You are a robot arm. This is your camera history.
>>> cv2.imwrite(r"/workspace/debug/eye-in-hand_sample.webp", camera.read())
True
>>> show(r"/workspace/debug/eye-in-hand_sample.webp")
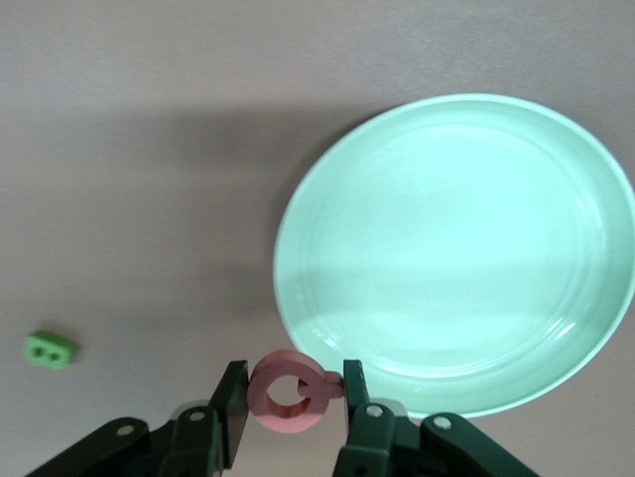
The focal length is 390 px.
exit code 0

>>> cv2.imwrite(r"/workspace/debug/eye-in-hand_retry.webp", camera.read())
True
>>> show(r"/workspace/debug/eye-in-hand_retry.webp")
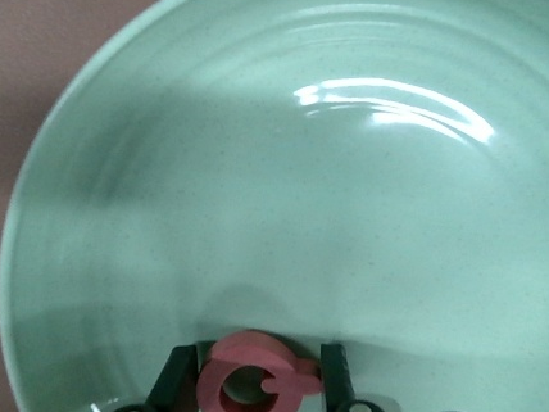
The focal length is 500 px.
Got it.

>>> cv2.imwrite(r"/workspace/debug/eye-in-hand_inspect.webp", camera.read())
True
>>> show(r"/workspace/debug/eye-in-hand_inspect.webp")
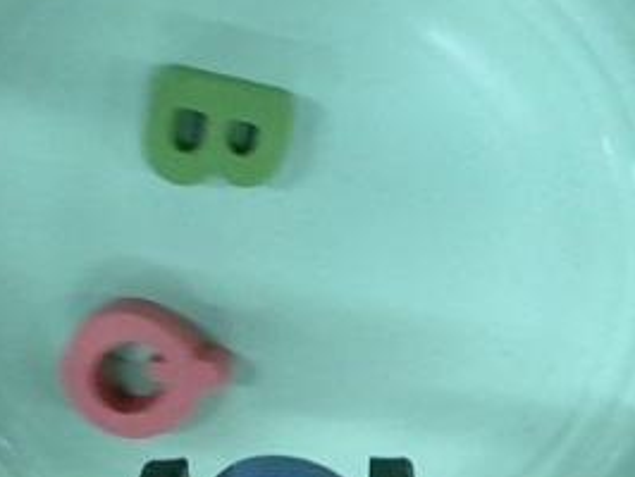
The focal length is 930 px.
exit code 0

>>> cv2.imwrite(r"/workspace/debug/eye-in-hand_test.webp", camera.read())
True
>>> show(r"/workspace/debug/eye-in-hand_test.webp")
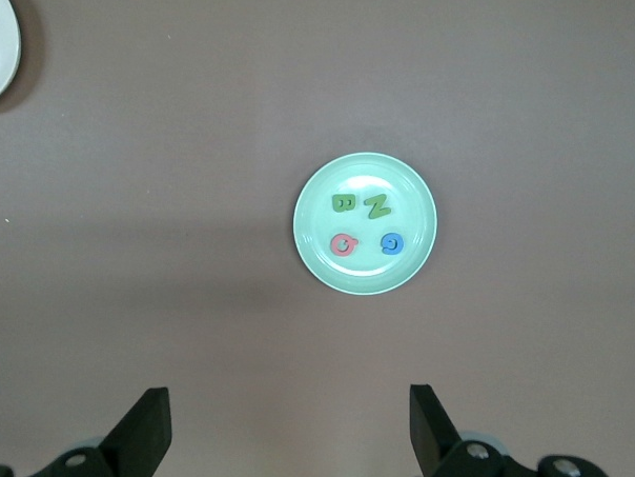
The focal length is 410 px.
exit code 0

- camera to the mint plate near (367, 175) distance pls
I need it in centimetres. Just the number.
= 57.2
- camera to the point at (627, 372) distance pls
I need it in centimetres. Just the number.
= 61.8
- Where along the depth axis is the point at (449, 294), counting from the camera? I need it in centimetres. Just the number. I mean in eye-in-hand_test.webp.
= 60.1
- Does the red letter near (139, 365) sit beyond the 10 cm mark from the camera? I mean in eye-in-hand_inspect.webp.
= Yes
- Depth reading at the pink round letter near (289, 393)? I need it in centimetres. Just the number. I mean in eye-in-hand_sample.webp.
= 28.3
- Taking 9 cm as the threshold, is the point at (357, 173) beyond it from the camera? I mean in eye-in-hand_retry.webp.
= Yes
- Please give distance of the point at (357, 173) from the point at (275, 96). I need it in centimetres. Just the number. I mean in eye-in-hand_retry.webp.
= 3.3
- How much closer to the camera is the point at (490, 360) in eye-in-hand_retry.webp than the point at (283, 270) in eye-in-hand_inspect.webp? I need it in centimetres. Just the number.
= 5.9
